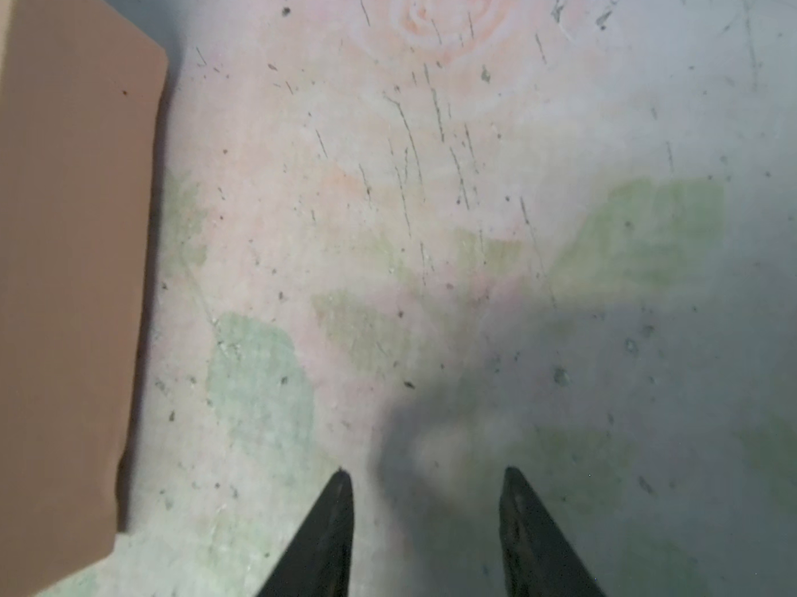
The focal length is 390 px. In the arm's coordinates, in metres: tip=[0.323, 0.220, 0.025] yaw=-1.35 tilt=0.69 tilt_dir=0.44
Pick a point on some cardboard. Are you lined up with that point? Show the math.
Cardboard: pixel (12, 79)
Going straight down, the gripper lands at: (425, 475)
Error right in the image ≈ -0.094 m
Error up in the image ≈ 0.092 m
Image right, in the arm's axes = (cos(yaw), sin(yaw)) = (cos(-1.35), sin(-1.35)) = (0.219, -0.976)
Image up, in the arm's axes = (-sin(yaw), cos(yaw)) = (0.976, 0.219)
Move = error right × image right + error up × image up = -0.094 × (0.219, -0.976) + 0.092 × (0.976, 0.219) = (0.069, 0.112) m
New position = tip + move = (0.323, 0.220) + (0.069, 0.112) = (0.392, 0.332) m
Distance to move = √(0.069² + 0.112²) = 0.132 m
Lined up (within 0.02 m)? 0.132 ≥ 0.02, so no
